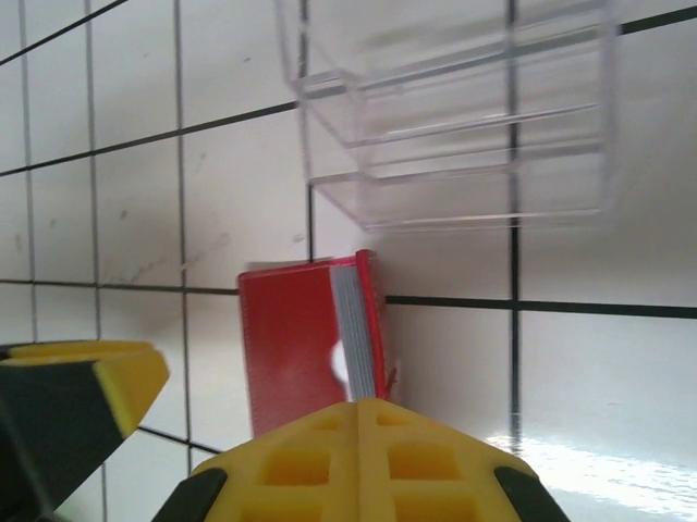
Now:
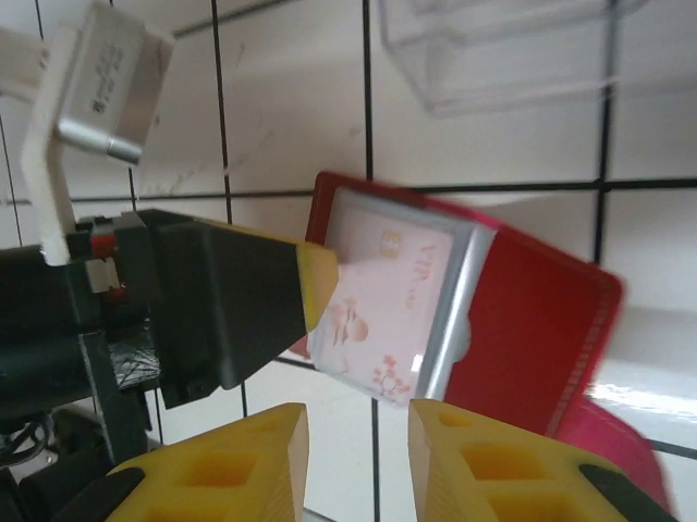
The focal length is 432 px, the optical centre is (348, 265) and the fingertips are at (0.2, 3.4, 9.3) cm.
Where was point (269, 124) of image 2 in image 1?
[224, 226]
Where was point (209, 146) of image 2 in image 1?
[169, 242]
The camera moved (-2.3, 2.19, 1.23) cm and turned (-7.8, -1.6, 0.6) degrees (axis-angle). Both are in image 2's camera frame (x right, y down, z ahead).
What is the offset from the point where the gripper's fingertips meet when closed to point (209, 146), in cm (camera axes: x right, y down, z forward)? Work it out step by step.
Match in image 1: (169, 242)
Lens distortion: small
Without the rotation = (169, 242) rotated by (7.8, 1.6, -0.6) degrees = (180, 185)
Parallax in y = 185 - 146 = 39 px
Pixels from centre = 185 - 265 = -80 px
Depth = (focal length * move down - pixels from centre * move ahead) / parallax = (432 * 2.19 - (-80) * 1.23) / 39 = (946.08 - (-98.4)) / 39 = 1044.48 / 39 = 26.8 cm
Right of the camera = (x - centre x) * depth / focal length = (209 - 348) * 26.8 / 432 = -8.6 cm
Down from the camera = (y - centre y) * depth / focal length = (146 - 265) * 26.8 / 432 = -7.4 cm
From the fingertips = (right, down, depth) - fingertips = (-8.6, -7.4, 26.8) - (0.2, 3.4, 9.3) = (-8.8, -10.8, 17.5) cm
Would the fingertips close on that exact spot? no
